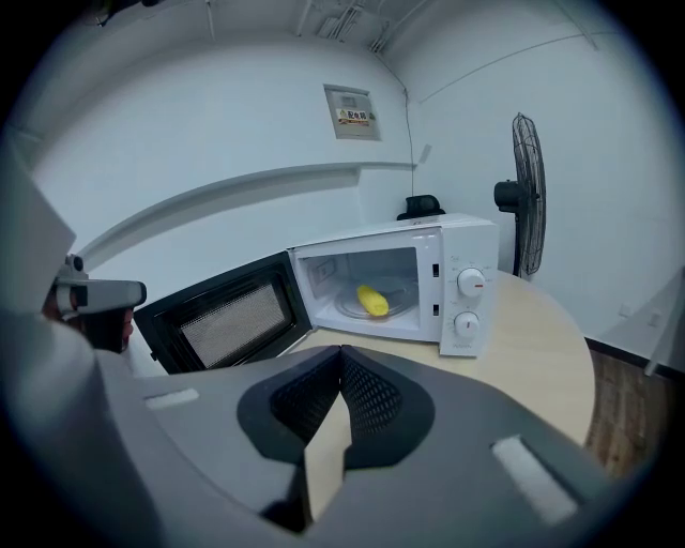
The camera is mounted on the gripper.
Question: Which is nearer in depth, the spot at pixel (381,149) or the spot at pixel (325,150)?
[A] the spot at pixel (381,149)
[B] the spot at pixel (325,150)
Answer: B

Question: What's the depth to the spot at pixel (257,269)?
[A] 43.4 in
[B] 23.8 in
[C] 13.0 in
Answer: C

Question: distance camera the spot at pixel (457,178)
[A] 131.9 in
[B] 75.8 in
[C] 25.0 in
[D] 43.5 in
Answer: D

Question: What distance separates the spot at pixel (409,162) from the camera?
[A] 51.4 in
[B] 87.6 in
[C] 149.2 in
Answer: A

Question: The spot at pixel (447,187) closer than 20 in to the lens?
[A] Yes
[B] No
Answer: B

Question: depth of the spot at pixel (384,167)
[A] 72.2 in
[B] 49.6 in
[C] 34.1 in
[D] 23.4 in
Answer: B

